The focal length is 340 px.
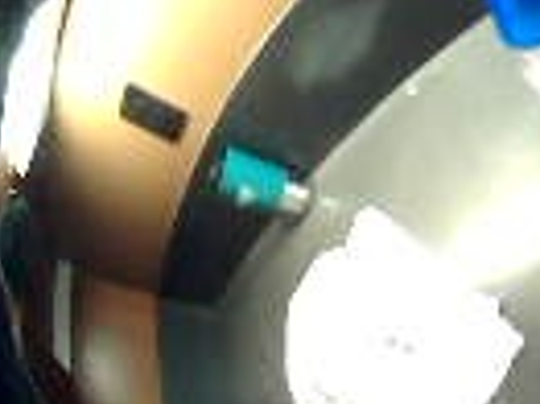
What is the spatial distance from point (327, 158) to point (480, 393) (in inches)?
18.60

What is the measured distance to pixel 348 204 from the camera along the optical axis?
0.52 m

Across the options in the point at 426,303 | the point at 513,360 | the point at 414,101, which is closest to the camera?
the point at 513,360

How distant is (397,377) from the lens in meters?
0.32

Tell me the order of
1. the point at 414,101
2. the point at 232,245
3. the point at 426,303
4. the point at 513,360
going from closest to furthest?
the point at 513,360, the point at 426,303, the point at 414,101, the point at 232,245

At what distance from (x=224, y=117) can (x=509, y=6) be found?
52.5 centimetres

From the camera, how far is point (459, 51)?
37.2 cm

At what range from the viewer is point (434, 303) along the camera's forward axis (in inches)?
11.63

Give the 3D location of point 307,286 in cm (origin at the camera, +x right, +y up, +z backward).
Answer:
(4.3, -11.1, -46.5)

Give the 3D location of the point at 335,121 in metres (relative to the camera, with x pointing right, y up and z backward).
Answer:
(0.106, 0.132, -0.559)

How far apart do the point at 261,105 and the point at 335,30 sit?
17.7 cm

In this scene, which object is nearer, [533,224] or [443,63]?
[533,224]

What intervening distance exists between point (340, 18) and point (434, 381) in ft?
1.45

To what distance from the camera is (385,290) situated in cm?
35.4

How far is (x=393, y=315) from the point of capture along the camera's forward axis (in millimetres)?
335

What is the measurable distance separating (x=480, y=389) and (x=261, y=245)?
0.64 metres

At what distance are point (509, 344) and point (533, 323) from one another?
29mm

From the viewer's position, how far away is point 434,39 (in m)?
0.40

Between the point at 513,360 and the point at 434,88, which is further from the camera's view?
the point at 434,88

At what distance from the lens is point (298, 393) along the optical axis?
1.398ft

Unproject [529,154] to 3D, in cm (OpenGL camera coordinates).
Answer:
(23.2, 4.3, -24.1)

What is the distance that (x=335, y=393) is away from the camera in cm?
38.1

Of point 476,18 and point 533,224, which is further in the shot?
point 476,18
